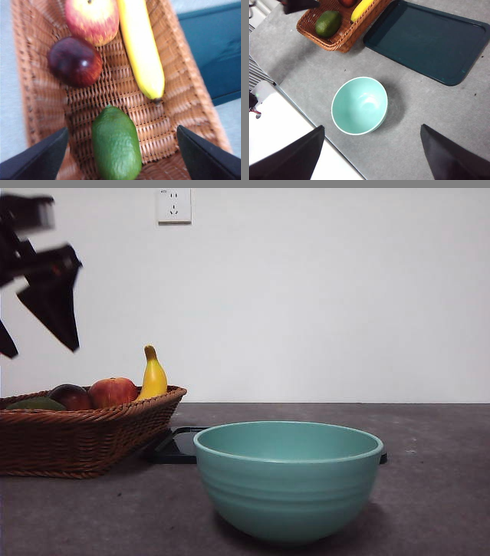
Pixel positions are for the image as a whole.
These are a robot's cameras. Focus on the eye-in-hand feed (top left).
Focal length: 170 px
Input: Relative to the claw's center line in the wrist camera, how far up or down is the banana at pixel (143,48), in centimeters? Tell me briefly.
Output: 4.4 centimetres up.
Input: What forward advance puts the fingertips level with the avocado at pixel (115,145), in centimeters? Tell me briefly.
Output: The avocado at pixel (115,145) is 3.8 centimetres ahead.
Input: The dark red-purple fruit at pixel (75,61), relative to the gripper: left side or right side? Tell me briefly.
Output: That's left.
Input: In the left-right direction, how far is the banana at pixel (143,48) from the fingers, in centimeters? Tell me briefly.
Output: Roughly 2.4 centimetres to the right.
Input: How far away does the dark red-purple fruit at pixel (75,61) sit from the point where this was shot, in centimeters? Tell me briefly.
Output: 19.0 centimetres, roughly.
